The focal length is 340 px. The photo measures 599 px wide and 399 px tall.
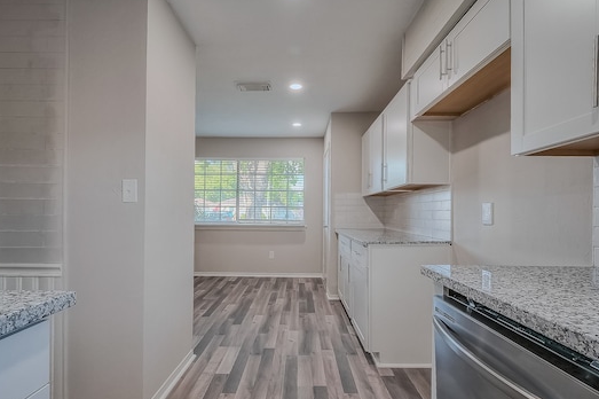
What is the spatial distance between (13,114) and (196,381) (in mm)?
1911

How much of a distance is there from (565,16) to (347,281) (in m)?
2.90

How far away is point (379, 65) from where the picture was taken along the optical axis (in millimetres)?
3126

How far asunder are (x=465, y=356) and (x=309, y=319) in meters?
2.81

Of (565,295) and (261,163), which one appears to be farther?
(261,163)

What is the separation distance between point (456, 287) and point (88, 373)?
1900 mm

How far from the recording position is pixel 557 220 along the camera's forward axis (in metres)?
1.50

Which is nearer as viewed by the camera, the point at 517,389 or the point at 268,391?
the point at 517,389

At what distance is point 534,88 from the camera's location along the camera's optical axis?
1178mm

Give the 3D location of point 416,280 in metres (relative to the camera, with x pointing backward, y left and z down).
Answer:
(-2.52, -0.86, 0.60)

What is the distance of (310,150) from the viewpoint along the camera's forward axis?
6039 mm

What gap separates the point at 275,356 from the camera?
8.66ft

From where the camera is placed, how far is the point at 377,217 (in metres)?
4.55

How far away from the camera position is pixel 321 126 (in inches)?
208

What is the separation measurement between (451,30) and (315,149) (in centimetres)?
423

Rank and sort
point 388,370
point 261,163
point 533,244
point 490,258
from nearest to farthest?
1. point 533,244
2. point 490,258
3. point 388,370
4. point 261,163

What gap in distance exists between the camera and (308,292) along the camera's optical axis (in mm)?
4776

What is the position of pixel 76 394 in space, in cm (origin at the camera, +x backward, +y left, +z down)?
(-179, 120, 105)

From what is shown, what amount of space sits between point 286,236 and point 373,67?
3462 millimetres

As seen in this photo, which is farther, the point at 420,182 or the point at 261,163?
the point at 261,163

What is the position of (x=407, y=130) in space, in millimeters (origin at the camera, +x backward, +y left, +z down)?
(-2603, -807, -516)

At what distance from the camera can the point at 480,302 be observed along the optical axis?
90cm

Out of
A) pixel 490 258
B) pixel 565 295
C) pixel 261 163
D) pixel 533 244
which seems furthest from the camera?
pixel 261 163
